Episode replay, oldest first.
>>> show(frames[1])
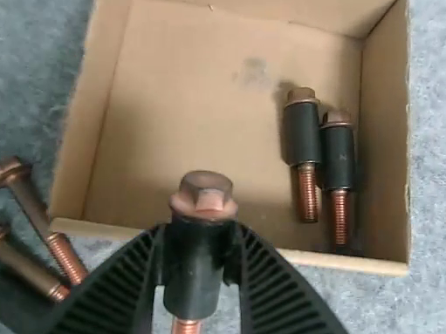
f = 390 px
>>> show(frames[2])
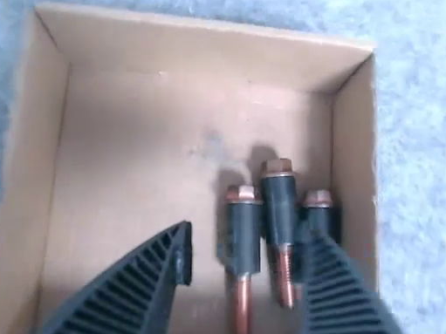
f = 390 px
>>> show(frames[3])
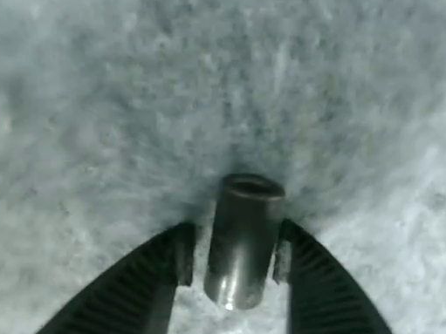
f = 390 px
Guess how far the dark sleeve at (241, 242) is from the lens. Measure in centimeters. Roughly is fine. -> It's roughly 10cm from the lens.
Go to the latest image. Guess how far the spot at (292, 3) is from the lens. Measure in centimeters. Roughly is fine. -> Close to 10cm.
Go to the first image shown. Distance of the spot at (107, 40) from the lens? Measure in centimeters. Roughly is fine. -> Somewhere near 21cm.
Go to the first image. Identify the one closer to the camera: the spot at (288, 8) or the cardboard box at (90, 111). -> Going with the cardboard box at (90, 111).
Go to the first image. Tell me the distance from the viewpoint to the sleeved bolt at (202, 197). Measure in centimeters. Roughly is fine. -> Around 11cm.
